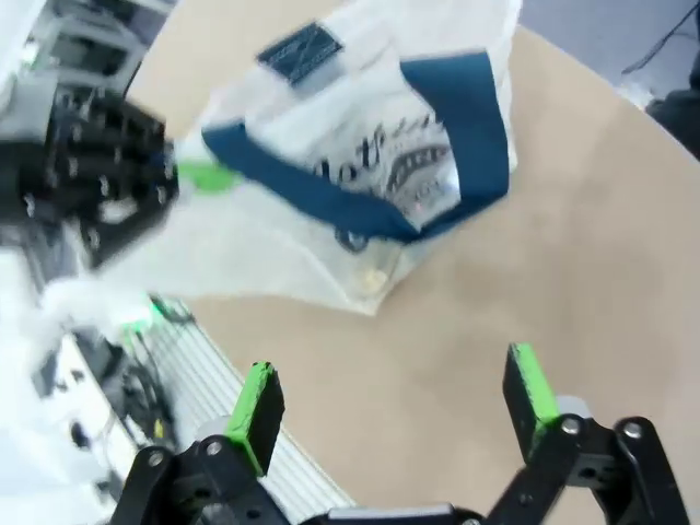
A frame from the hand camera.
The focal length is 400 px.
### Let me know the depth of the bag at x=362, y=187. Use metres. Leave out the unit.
0.266

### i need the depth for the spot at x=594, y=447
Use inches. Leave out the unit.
3.2

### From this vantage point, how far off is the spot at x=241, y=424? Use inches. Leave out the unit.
4.0

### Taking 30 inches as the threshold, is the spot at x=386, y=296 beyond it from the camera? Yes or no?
no

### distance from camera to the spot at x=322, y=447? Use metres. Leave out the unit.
0.503

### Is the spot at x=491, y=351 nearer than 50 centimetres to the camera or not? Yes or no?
yes

